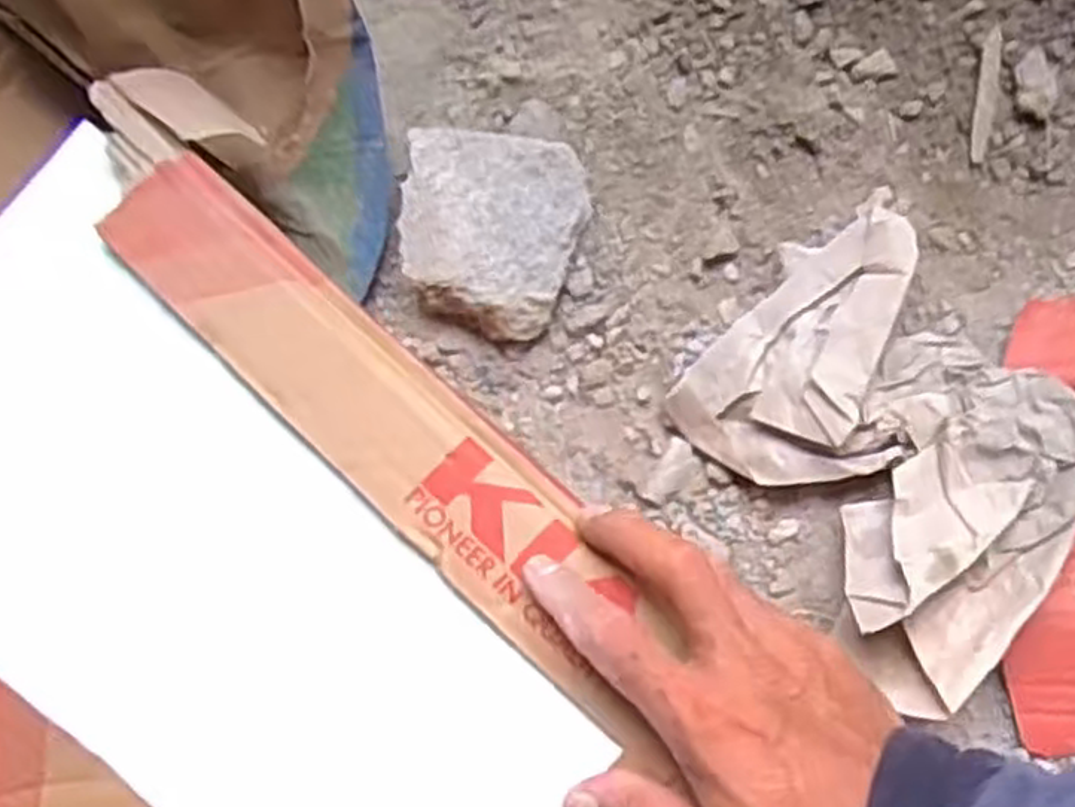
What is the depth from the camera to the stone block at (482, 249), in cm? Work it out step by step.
Edge pixels: (493, 132), (493, 341)
Actual size across the line of sight ≈ 10.1 cm
Size in pixels = 341 - 132 = 209 px
Focal length ≈ 1060 px
Distance = focal length · actual size / size in pixels = 1060 · 10.1 / 209 = 51.2 cm
